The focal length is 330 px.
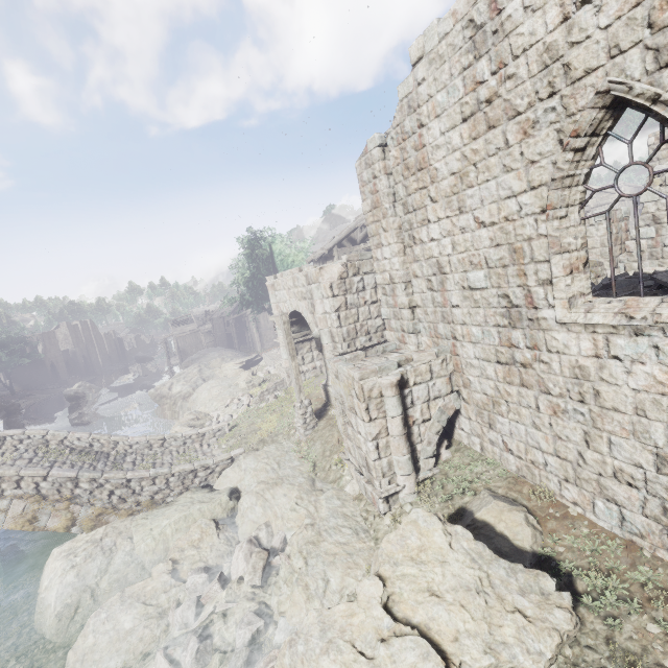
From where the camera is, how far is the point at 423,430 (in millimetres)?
8453

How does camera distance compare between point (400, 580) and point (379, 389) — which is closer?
point (400, 580)

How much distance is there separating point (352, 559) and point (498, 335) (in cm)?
585

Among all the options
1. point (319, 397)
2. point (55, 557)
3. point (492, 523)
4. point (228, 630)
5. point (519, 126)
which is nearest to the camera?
point (519, 126)

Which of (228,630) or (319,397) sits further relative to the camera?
(319,397)

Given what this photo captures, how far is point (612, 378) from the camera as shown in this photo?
5.31 meters

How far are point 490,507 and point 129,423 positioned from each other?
32.5 meters

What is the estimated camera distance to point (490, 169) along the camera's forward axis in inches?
251

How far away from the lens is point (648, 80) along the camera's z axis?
4117 mm

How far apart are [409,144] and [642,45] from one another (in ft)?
14.9

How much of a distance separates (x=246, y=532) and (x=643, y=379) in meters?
9.97

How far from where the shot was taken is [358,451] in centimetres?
883

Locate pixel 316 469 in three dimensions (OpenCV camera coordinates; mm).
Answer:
(-581, 4559, 11266)

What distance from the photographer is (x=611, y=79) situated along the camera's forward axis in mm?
4406

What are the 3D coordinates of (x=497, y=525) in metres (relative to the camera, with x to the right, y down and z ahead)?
(3.11, 3.64, 6.36)

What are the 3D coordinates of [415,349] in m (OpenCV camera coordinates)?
(2.32, 0.43, 9.48)

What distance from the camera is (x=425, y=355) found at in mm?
8359

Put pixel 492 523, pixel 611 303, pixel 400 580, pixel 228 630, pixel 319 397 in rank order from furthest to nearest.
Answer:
pixel 319 397 > pixel 228 630 > pixel 492 523 > pixel 611 303 > pixel 400 580

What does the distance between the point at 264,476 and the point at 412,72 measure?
40.0 ft

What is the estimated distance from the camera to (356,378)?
25.7 feet

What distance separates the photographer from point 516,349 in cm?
683

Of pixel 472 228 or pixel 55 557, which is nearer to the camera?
pixel 472 228

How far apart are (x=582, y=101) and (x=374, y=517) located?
9088 mm
